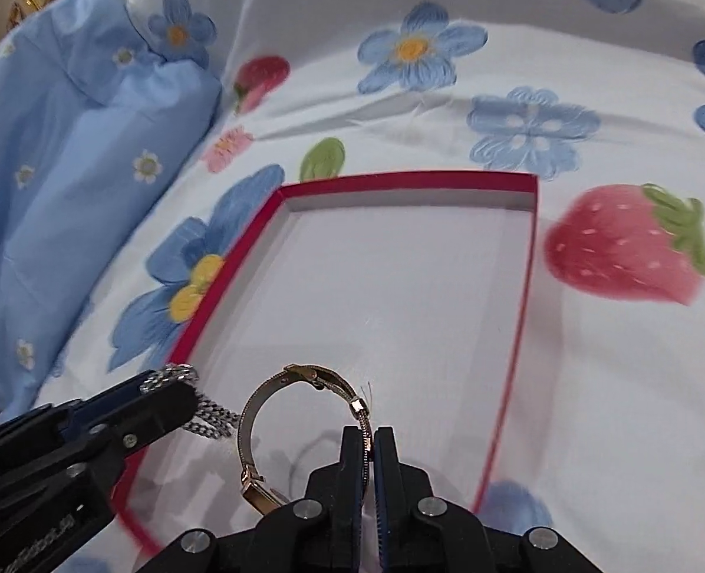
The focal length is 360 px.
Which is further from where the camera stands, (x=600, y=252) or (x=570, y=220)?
(x=570, y=220)

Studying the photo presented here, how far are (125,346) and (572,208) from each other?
40.2cm

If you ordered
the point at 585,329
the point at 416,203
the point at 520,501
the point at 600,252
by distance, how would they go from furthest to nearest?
the point at 416,203 → the point at 600,252 → the point at 585,329 → the point at 520,501

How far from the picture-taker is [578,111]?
0.750 feet

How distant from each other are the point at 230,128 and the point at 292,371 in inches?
17.79

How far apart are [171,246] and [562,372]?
390mm

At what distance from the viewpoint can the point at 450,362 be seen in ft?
0.578

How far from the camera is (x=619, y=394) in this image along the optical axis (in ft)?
0.412

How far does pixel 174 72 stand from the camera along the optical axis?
46.7cm

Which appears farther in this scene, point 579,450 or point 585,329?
point 585,329

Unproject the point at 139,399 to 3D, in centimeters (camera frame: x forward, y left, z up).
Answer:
(11.8, 8.3, -4.0)

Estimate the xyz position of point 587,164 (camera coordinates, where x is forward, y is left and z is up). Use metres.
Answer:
(0.216, -0.169, 0.097)

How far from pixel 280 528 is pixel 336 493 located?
22mm

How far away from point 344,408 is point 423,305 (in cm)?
7.3

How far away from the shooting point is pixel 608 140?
0.210m

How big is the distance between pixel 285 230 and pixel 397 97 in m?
0.172

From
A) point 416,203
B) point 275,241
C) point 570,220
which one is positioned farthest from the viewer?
point 275,241

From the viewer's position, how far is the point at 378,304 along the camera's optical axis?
218 millimetres

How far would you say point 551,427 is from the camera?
0.134 m

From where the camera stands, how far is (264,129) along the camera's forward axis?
1.384 feet

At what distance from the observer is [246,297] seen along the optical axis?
0.268 m

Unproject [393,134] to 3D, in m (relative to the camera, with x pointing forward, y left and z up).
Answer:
(0.318, -0.037, 0.143)

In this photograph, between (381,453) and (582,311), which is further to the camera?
(582,311)
